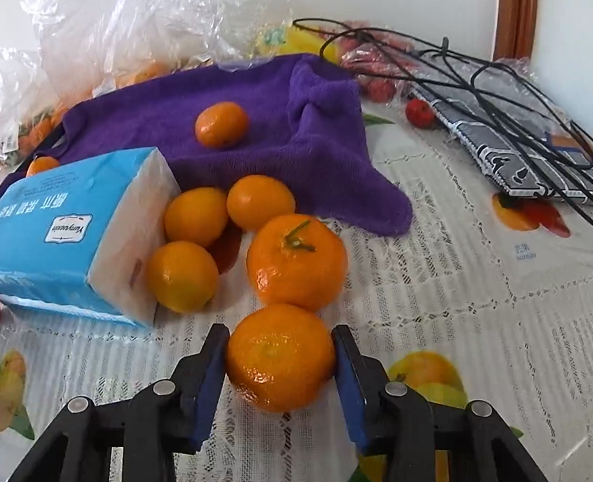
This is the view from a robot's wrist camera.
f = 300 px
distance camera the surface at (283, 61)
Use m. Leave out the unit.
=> 0.281
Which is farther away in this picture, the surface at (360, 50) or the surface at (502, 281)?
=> surface at (360, 50)
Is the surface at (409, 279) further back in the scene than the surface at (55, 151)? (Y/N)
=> N.
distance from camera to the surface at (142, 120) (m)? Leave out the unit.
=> 0.286
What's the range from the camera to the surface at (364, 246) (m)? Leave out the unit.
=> 0.157
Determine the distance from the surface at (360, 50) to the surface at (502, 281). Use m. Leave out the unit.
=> 0.279
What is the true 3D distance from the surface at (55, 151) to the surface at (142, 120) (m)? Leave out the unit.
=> 0.124
